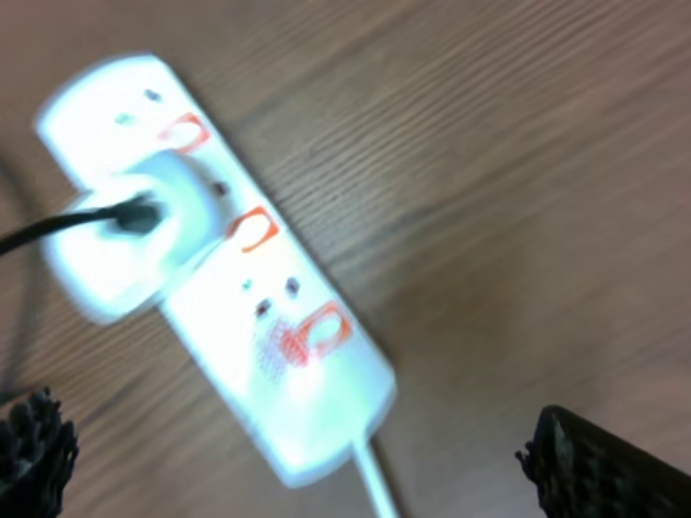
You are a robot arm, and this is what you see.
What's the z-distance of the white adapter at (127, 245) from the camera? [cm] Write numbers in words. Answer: Eighteen centimetres.
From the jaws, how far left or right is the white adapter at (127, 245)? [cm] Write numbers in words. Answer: Seven centimetres left.
